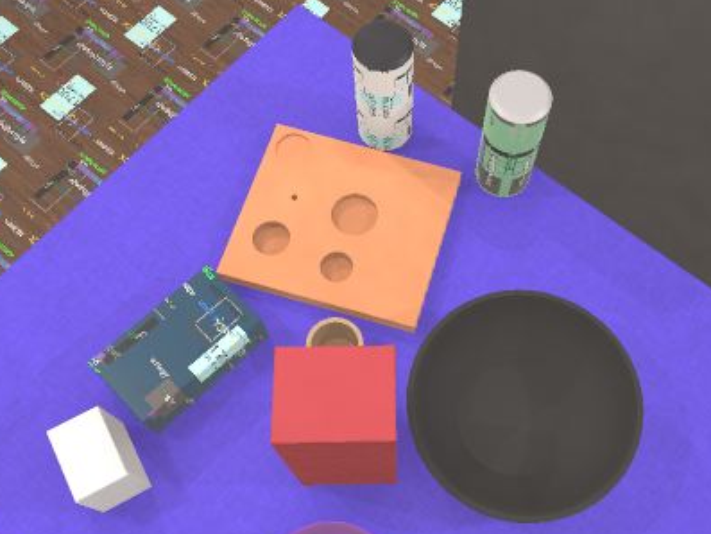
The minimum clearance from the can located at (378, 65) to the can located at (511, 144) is 7.3 cm.
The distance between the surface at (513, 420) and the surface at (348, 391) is 22.4 cm.
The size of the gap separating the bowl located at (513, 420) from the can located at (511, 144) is 12.4 cm.
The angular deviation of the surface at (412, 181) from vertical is 90°.
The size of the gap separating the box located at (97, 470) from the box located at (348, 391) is 12.5 cm.
